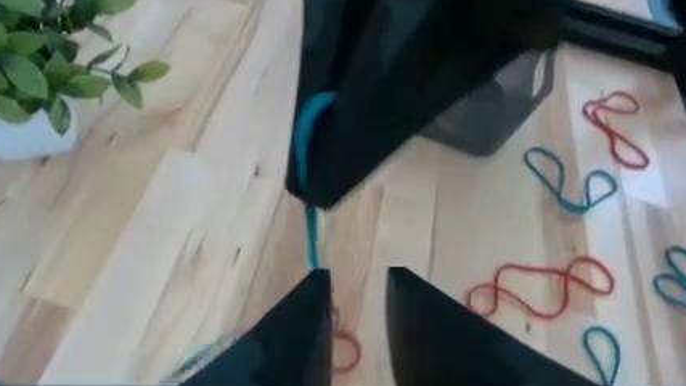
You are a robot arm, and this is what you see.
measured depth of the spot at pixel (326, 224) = 400 millimeters.
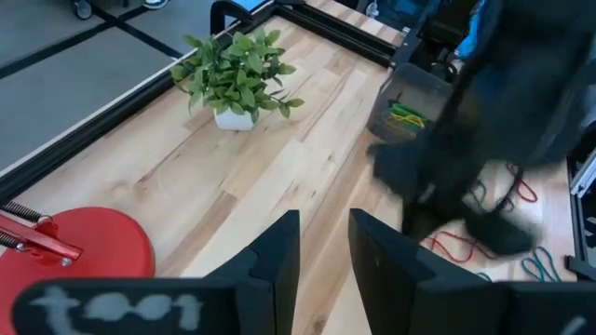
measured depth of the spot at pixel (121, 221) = 352 millimeters.
